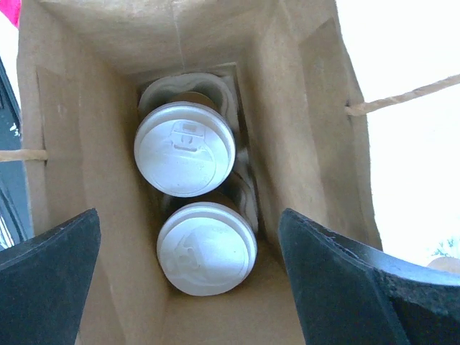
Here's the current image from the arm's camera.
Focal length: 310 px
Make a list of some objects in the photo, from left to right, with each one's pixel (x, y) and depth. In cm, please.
- white lidded cup: [182, 149], 26.0 cm
- cardboard cup carrier: [184, 147], 25.9 cm
- white lidded cup: [204, 249], 26.6 cm

